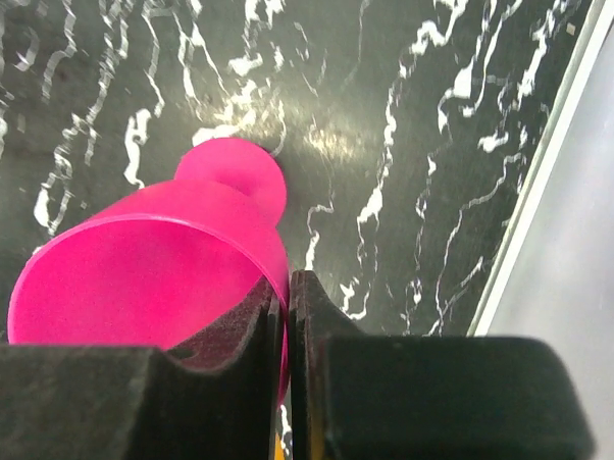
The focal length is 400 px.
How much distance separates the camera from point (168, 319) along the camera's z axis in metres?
0.166

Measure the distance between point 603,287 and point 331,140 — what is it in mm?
210

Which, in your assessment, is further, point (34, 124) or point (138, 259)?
point (34, 124)

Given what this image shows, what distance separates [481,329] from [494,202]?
4.39 inches

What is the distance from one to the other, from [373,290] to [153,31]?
0.245 meters

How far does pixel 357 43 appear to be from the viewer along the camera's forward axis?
10.99 inches

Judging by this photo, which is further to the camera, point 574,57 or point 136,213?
point 574,57

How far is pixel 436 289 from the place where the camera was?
0.323 meters

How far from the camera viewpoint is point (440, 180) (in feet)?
0.996

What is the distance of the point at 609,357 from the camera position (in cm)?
24.7

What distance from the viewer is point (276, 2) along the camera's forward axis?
0.270 m

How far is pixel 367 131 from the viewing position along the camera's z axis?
0.293 metres

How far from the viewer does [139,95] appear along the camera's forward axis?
27.8 centimetres

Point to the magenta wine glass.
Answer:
[156,270]

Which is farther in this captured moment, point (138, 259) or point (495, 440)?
point (138, 259)

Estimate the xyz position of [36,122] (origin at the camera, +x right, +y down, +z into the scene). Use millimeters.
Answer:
(-188, -74, 277)

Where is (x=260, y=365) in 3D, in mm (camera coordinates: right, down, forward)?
(-10, 31, 91)

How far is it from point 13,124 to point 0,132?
0.011 meters
